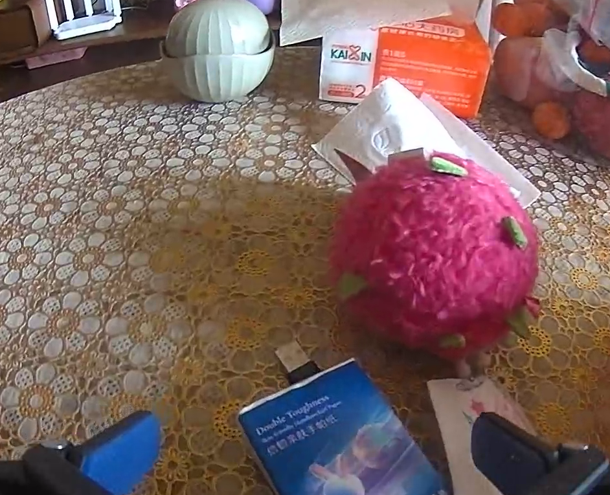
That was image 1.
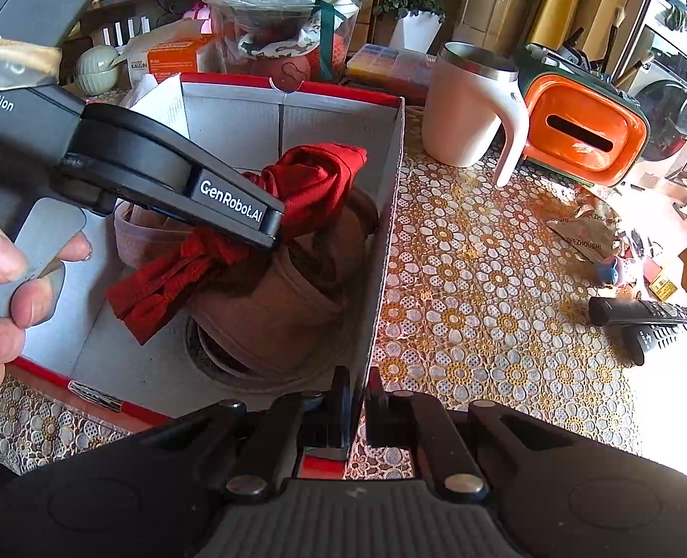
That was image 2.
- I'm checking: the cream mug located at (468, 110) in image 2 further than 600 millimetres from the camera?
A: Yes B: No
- B
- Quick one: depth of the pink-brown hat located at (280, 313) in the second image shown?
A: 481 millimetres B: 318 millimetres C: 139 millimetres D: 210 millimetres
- D
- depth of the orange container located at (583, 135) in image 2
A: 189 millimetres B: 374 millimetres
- B
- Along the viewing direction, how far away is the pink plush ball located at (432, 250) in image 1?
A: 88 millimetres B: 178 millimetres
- B
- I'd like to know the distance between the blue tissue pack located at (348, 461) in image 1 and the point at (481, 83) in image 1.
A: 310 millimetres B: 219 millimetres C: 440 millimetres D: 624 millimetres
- A
